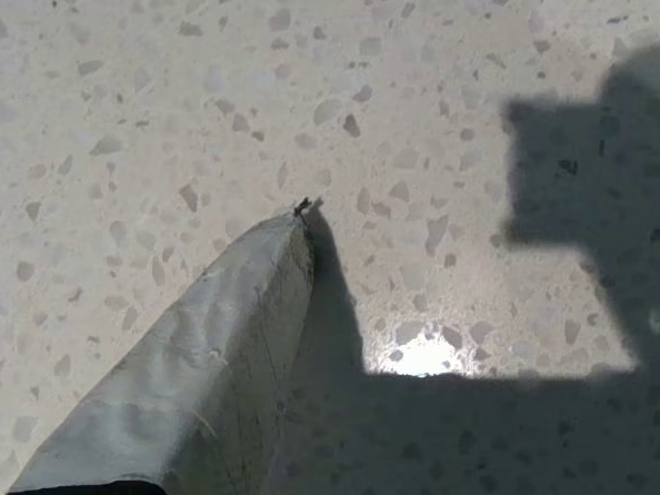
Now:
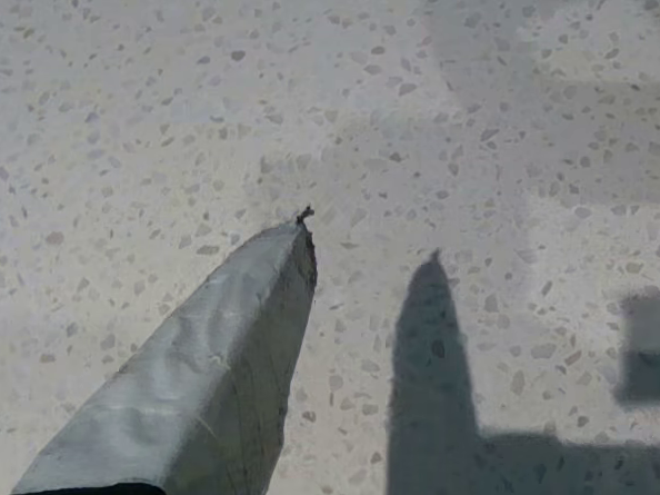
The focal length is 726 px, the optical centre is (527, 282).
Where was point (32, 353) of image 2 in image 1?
[167, 18]
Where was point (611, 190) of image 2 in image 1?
out of view
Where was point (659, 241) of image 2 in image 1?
out of view
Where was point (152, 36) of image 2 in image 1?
out of view
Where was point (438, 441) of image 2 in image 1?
out of view
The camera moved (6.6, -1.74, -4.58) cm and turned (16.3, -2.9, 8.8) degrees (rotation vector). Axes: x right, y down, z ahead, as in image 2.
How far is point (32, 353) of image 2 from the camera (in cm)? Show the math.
Match in image 1: (167, 18)
Lens distortion: small
Without the rotation = (167, 18) rotated by (-16.3, 2.9, -8.8) degrees = (210, 288)
Parallax in x = 210 - 32 = 178 px
Pixels from centre = 210 - 527 = -317 px
Depth = (focal length * move right - pixels from centre * move ahead) / parallax = (726 * 6.6 - (-317) * (-4.58)) / 178 = (4791.6 - 1451.86) / 178 = 3339.74 / 178 = 18.8 cm
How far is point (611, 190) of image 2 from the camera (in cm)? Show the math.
Match in image 1: out of view, so can't triangulate
Depth by eye ≈ 18.4 cm
